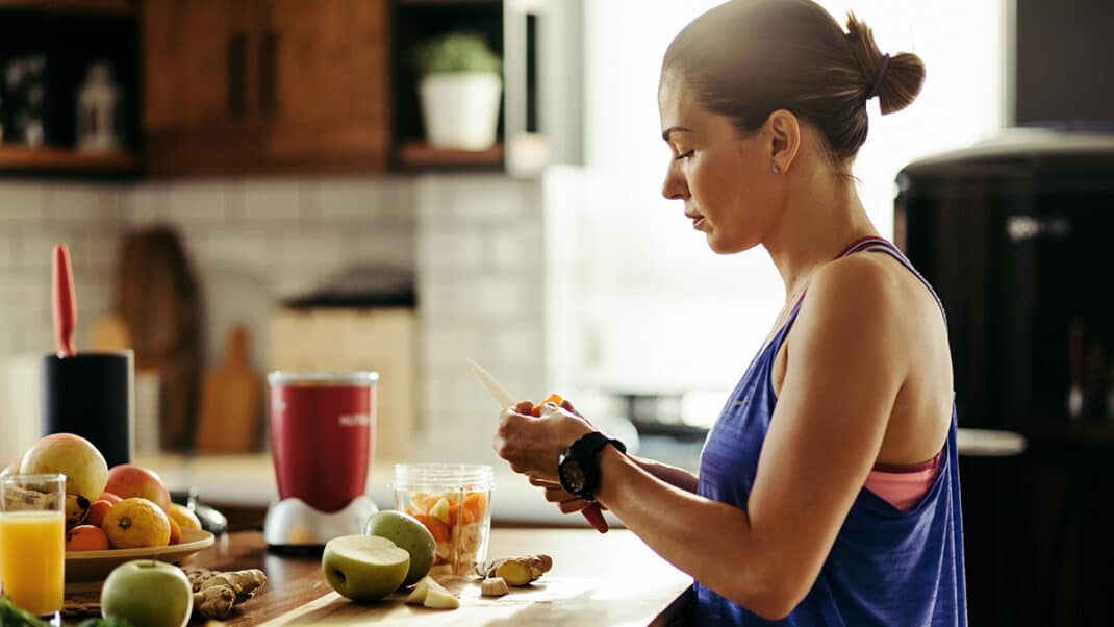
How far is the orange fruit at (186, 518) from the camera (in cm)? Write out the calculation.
Edge pixels: (171, 503), (199, 530)
True span ≈ 5.1 cm
Span in pixels = √((199 − 171)² + (530 − 503)²) = 39 px
Focal length ≈ 1390 px
Distance = focal length × true span ÷ span in pixels = 1390 × 5.1 ÷ 39 = 181.8 cm
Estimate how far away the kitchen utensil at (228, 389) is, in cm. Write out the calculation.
Edge pixels: (236, 323), (227, 455)
True span ≈ 40.3 cm
Span in pixels = √((236 − 227)² + (455 − 323)²) = 132 px
Distance = focal length × true span ÷ span in pixels = 1390 × 40.3 ÷ 132 = 424.4 cm
